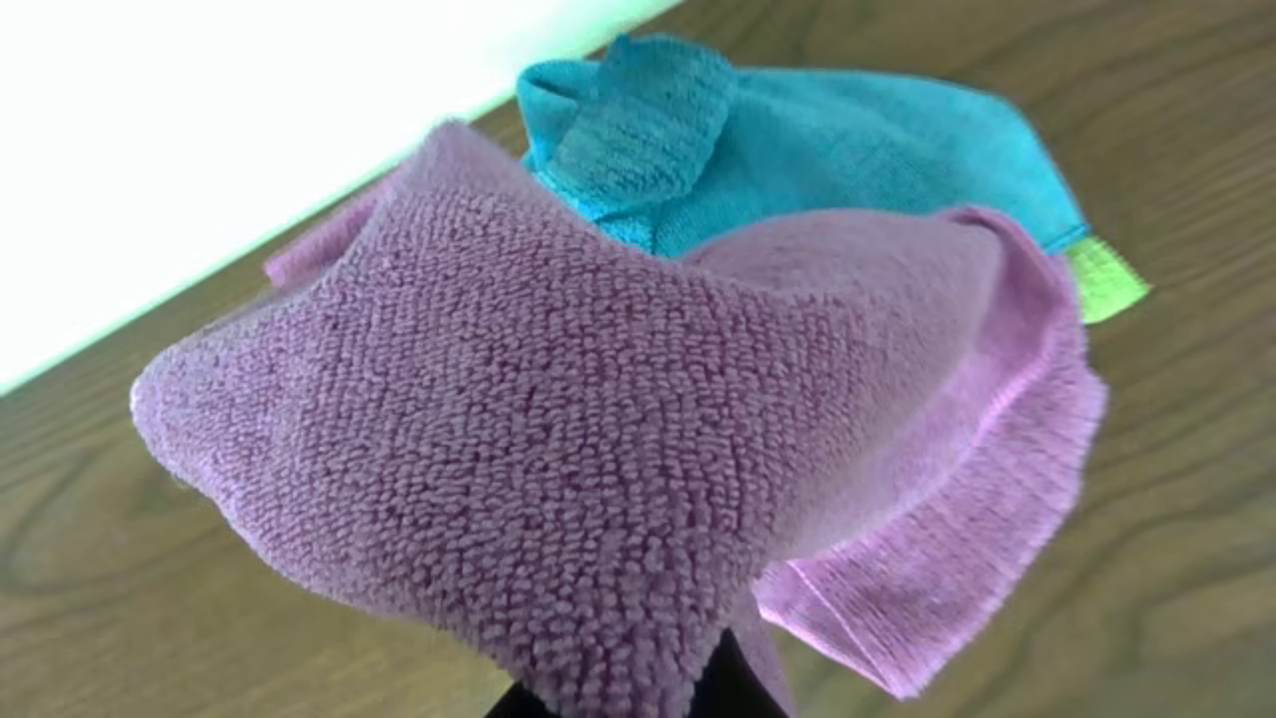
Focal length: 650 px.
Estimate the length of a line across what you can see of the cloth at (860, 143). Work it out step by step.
Physical span ≈ 20.8 cm
Opposite edges: (531, 147), (1040, 142)
Apparent span = √((1040 − 531)² + (147 − 142)²) = 509 px
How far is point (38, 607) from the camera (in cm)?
36.3
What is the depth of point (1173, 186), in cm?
26.0
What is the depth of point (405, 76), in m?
0.319
